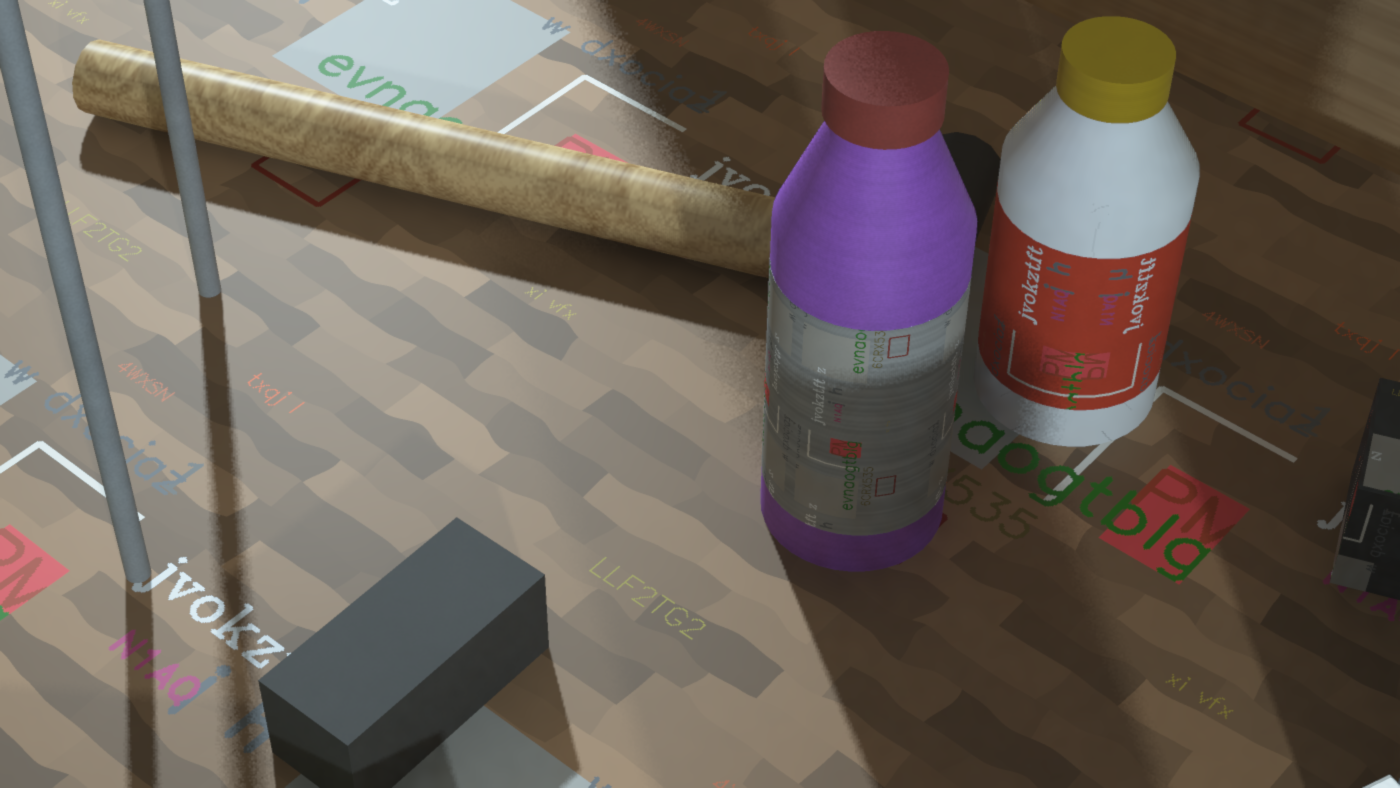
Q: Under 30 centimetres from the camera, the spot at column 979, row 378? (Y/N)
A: N.
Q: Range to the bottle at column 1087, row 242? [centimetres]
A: 63.1
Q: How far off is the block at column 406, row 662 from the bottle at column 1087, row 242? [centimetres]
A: 21.3
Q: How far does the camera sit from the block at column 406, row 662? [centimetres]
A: 58.8
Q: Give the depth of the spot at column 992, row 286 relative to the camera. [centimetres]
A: 66.9
